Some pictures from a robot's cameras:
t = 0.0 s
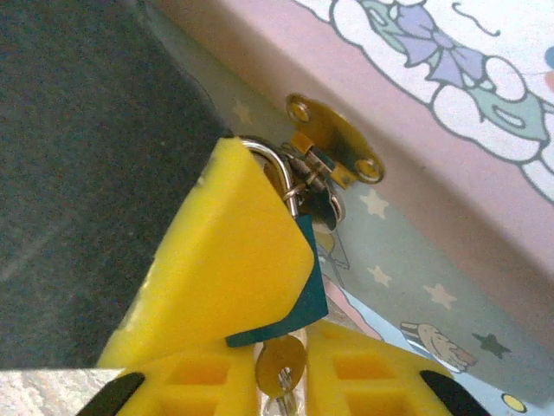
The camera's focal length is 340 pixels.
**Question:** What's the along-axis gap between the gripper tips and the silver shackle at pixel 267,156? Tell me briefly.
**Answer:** 1.1 cm ahead.

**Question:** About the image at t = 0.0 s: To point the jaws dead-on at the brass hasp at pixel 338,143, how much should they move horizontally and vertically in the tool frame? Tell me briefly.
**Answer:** Shift 1.1 cm to the right and 5.4 cm up.

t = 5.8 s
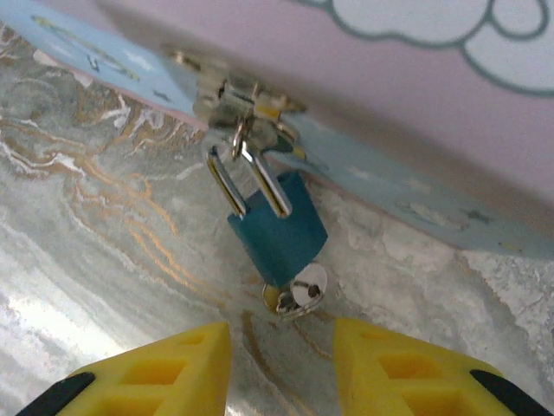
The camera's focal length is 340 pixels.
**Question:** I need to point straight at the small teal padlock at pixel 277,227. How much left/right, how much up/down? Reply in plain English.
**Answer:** 0.1 cm to the left and 2.9 cm up in the gripper's frame.

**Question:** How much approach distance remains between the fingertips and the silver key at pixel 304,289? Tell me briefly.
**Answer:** The silver key at pixel 304,289: 1.9 cm.

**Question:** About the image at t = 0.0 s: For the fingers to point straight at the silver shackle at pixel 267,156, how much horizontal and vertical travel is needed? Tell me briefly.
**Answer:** Slide 0.4 cm to the left and 4.8 cm up.

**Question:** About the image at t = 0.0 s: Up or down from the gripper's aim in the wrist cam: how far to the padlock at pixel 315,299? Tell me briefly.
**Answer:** 1.9 cm up in the tool frame.

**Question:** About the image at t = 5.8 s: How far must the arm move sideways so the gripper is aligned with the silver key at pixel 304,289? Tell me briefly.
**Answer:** Roughly 0.8 cm to the right.

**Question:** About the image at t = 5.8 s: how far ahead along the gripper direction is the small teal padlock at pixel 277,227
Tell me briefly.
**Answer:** Approximately 0.9 cm.

